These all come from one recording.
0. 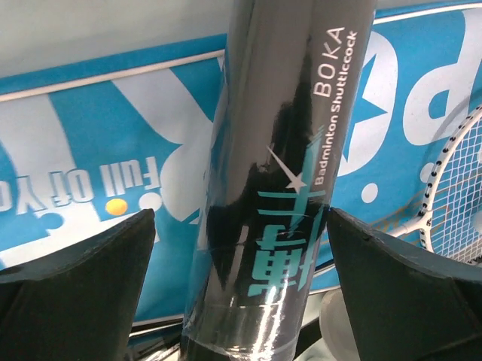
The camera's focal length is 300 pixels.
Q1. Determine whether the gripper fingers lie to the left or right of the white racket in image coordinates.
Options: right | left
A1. left

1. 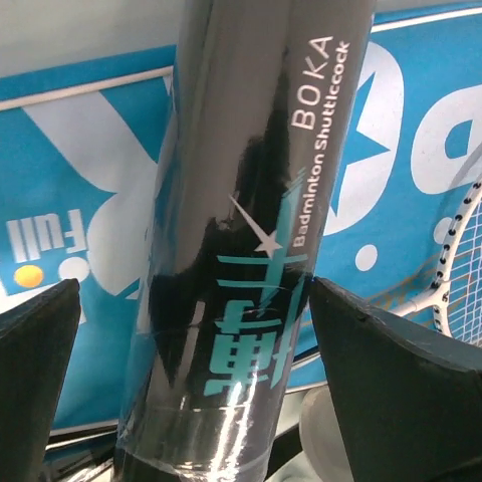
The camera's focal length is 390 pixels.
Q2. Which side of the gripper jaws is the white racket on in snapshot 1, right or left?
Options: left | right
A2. right

